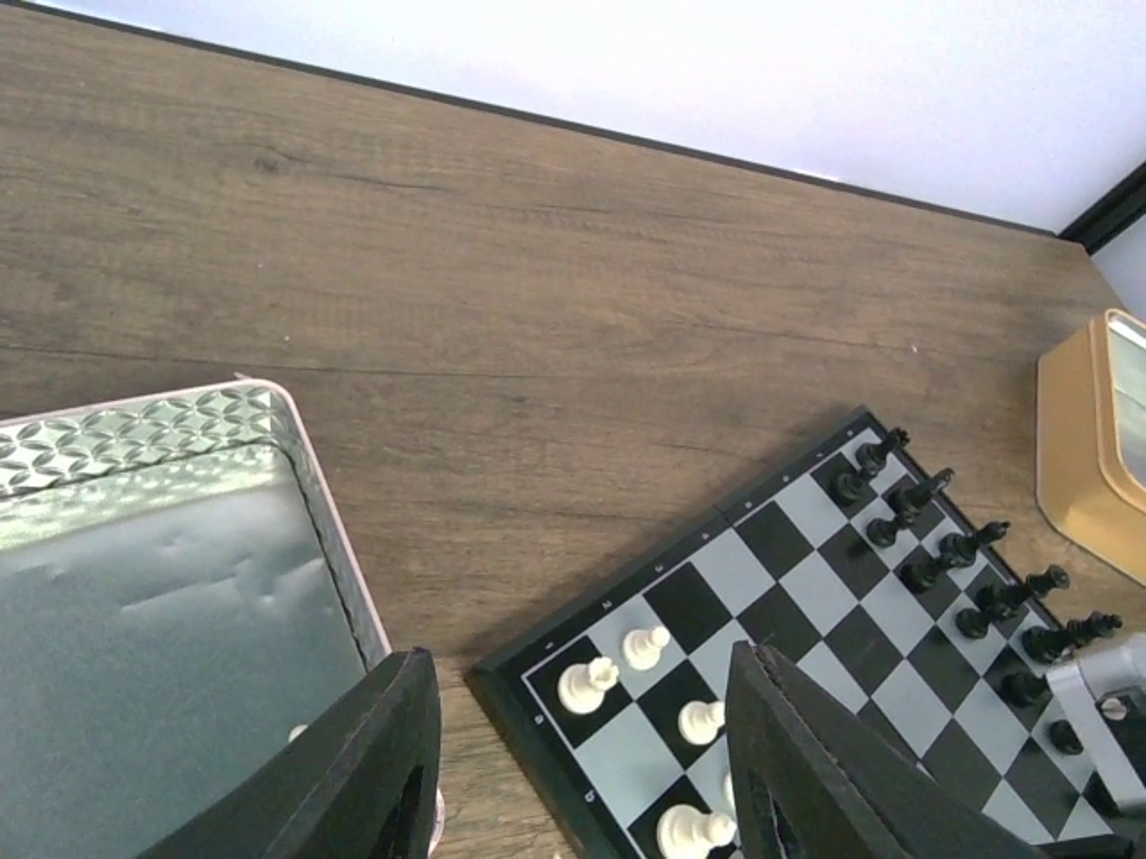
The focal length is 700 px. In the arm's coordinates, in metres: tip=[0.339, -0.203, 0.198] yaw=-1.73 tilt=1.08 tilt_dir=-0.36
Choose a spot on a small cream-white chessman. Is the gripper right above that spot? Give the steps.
Small cream-white chessman: pixel (582, 684)
Going straight down, the gripper lands at: (396, 830)
Error right in the image ≈ 0.058 m
Error up in the image ≈ 0.048 m
Image right, in the arm's axes = (cos(yaw), sin(yaw)) = (cos(-1.73), sin(-1.73)) = (-0.159, -0.987)
Image up, in the arm's axes = (-sin(yaw), cos(yaw)) = (0.987, -0.159)
Move = error right × image right + error up × image up = 0.058 × (-0.159, -0.987) + 0.048 × (0.987, -0.159) = (0.038, -0.065) m
Target = tip + move = (0.339, -0.203) + (0.038, -0.065) = (0.377, -0.268) m
Distance to move = √(0.038² + (-0.065)²) = 0.075 m
Lined up (within 0.02 m)? 0.075 ≥ 0.02, so no
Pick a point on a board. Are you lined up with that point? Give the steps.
Board: pixel (781, 568)
Going straight down, the gripper lands at: (396, 830)
Error right in the image ≈ 0.161 m
Error up in the image ≈ 0.113 m
Image right, in the arm's axes = (cos(yaw), sin(yaw)) = (cos(-1.73), sin(-1.73)) = (-0.159, -0.987)
Image up, in the arm's axes = (-sin(yaw), cos(yaw)) = (0.987, -0.159)
Move = error right × image right + error up × image up = 0.161 × (-0.159, -0.987) + 0.113 × (0.987, -0.159) = (0.086, -0.177) m
Target = tip + move = (0.339, -0.203) + (0.086, -0.177) = (0.425, -0.380) m
Distance to move = √(0.086² + (-0.177)²) = 0.197 m
Lined up (within 0.02 m)? 0.197 ≥ 0.02, so no
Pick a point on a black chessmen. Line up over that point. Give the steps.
Black chessmen: pixel (908, 500)
Going straight down, the gripper lands at: (396, 830)
Error right in the image ≈ 0.244 m
Error up in the image ≈ 0.162 m
Image right, in the arm's axes = (cos(yaw), sin(yaw)) = (cos(-1.73), sin(-1.73)) = (-0.159, -0.987)
Image up, in the arm's axes = (-sin(yaw), cos(yaw)) = (0.987, -0.159)
Move = error right × image right + error up × image up = 0.244 × (-0.159, -0.987) + 0.162 × (0.987, -0.159) = (0.121, -0.267) m
Target = tip + move = (0.339, -0.203) + (0.121, -0.267) = (0.460, -0.470) m
Distance to move = √(0.121² + (-0.267)²) = 0.293 m
Lined up to begin with (within 0.02 m)? 0.293 ≥ 0.02, so no
